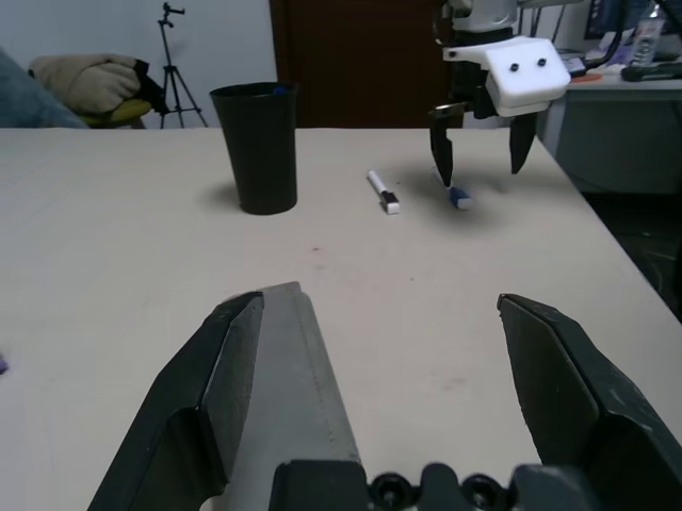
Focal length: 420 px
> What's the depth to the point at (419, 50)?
About 172.4 cm.
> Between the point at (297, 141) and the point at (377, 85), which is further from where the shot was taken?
The point at (377, 85).
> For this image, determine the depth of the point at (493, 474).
About 17.8 cm.
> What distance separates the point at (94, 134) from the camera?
About 77.8 cm.
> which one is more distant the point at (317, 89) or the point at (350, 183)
The point at (317, 89).
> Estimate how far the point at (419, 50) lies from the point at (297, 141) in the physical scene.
About 132.4 cm.
